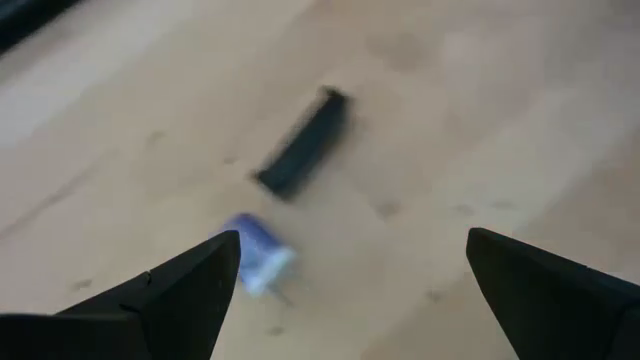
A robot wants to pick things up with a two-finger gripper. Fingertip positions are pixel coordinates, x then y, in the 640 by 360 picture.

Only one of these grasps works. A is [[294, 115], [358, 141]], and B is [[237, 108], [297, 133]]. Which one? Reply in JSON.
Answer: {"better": "A", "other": "finger_hits_object"}

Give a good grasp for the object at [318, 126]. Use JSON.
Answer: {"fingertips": [[285, 132], [339, 170]]}

